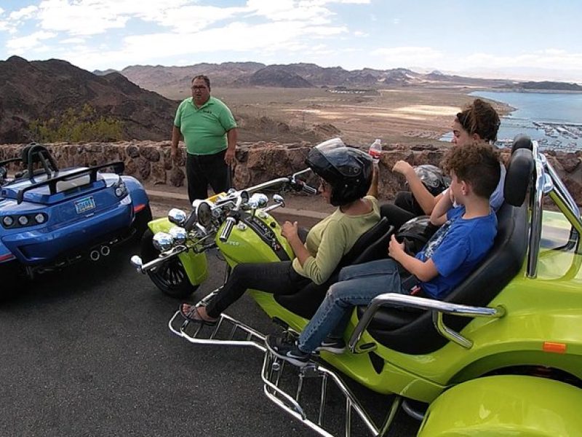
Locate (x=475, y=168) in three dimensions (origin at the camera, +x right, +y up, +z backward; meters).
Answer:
(0.79, 0.21, -2.06)

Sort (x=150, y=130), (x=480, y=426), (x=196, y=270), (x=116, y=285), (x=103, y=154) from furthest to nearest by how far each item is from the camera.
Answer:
(x=150, y=130)
(x=103, y=154)
(x=116, y=285)
(x=196, y=270)
(x=480, y=426)

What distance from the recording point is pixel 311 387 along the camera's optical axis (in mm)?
2889

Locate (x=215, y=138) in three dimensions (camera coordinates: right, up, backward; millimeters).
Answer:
(-799, 845, -5125)

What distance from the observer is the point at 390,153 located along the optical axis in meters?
6.01

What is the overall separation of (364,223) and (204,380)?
1398 mm

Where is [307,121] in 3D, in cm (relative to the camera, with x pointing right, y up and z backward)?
(101, 593, -2972)

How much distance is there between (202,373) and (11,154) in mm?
8983

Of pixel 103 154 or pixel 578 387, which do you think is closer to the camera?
pixel 578 387

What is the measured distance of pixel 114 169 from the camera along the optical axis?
4816 millimetres

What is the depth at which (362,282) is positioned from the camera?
2.39m

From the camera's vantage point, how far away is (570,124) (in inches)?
285

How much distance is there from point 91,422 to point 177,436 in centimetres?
52

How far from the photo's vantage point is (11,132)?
2228cm

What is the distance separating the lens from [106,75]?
33375mm

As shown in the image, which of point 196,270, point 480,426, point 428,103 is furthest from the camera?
point 428,103

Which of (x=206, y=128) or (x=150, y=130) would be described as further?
(x=150, y=130)

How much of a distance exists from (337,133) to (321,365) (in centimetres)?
1978

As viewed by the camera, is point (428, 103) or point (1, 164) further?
point (428, 103)

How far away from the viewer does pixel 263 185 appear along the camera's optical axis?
3387mm

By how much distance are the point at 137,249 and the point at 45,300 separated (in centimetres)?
118

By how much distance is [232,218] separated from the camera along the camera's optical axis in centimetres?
271

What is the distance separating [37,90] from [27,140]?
9.43 meters
